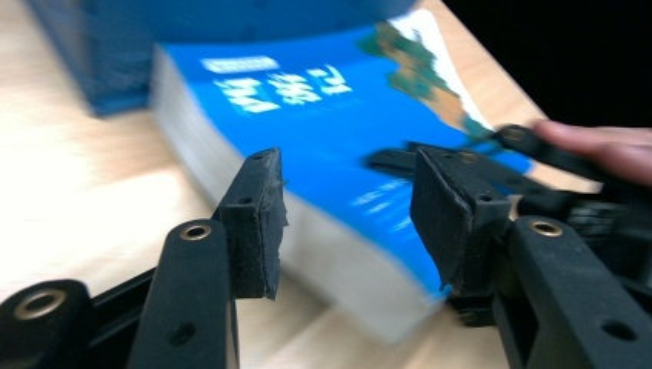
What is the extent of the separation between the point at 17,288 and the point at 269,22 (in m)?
0.17

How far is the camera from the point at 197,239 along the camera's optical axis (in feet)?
0.23

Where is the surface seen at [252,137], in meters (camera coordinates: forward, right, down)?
(0.170, -0.037, -0.024)

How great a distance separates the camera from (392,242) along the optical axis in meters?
0.17

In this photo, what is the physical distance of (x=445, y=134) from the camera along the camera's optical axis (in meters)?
0.24

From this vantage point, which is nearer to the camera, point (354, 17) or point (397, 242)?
point (397, 242)

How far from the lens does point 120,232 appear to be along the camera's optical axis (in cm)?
15.2

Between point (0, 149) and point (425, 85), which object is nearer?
point (0, 149)

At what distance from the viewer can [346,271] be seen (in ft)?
0.51

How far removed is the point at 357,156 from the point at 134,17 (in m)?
0.12

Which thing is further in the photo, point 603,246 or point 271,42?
point 271,42

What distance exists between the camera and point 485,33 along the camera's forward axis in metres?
0.53

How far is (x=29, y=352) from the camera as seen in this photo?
47 millimetres

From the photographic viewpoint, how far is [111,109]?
171 mm

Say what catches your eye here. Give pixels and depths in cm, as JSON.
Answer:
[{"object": "file rack", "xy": [100, 62], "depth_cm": 15.0}, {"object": "book", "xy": [308, 108], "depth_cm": 19.6}]

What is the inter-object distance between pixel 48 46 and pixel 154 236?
12.0cm

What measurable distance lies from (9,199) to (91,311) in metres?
0.12

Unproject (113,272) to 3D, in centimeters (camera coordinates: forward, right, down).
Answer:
(14.3, -9.2, 3.8)
